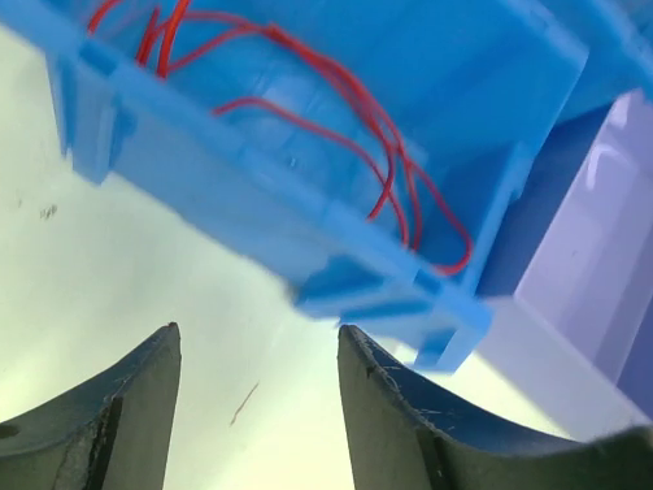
If something struck the purple box near (577, 282) on its left as seen in the photo, would the purple box near (577, 282) move toward the edge or the middle of the frame? The edge
Would nudging the camera rightward bring the blue bin near (473, 73) closer to the middle of the view? Yes
The purple box near (577, 282) would fall on which page of a book spread, left or right, if the image is printed as-is? Right
